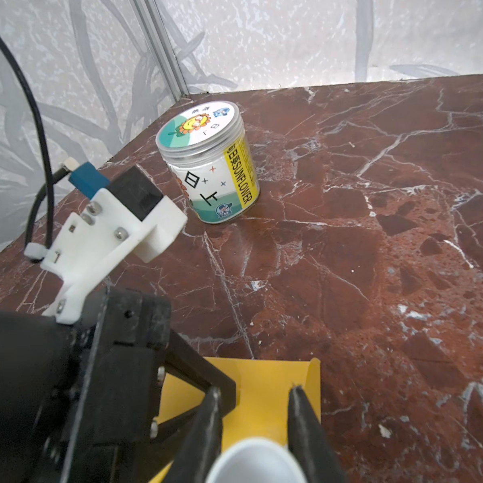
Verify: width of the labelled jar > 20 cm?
No.
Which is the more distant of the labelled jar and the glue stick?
The labelled jar.
